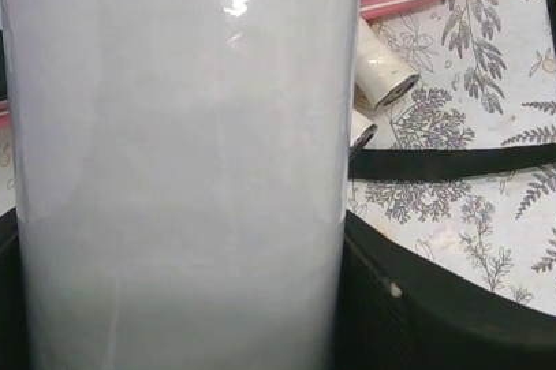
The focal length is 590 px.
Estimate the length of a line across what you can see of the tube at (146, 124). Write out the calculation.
True size ~ 5.5 cm
Endpoints: (12, 124), (350, 124)
Size in the image = 350 - 12 = 338 px
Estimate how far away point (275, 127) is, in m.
0.087
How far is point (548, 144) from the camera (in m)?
0.335
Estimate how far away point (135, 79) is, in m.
0.082
